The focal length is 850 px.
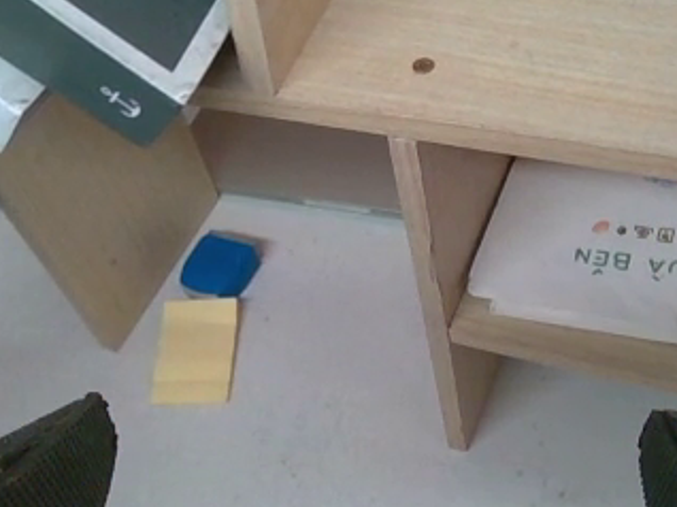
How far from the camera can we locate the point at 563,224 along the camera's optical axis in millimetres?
392

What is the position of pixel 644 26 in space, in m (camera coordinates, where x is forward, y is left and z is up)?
(0.299, -0.108, 0.080)

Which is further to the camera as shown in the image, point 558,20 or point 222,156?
point 222,156

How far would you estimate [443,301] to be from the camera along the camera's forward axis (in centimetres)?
37.1

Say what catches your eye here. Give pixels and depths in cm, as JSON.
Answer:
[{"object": "bookshelf", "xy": [601, 18], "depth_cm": 30.6}]

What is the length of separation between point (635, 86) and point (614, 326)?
12.0cm

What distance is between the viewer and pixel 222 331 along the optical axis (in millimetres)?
561

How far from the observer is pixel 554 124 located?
0.908 feet

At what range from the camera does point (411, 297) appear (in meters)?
0.56

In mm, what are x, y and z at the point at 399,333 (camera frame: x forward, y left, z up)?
(539, -39, -52)

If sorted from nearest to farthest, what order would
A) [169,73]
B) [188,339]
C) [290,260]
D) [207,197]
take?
1. [169,73]
2. [188,339]
3. [290,260]
4. [207,197]

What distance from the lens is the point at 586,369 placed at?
36.6 centimetres

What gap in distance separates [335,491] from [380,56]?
26.3cm

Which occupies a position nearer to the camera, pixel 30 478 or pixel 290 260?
pixel 30 478

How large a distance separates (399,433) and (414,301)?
0.10m

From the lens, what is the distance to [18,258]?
25.75 inches

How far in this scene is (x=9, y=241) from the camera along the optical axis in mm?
669

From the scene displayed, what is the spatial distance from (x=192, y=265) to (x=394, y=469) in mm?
209
